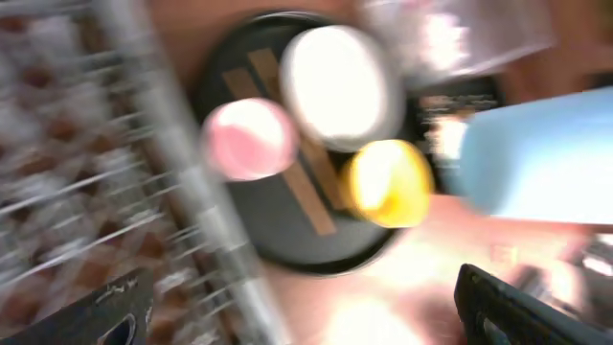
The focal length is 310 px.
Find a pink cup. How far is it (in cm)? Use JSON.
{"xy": [249, 139], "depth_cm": 29.6}
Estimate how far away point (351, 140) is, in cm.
45.0
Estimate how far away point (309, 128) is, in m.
0.422
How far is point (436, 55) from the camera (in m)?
0.544
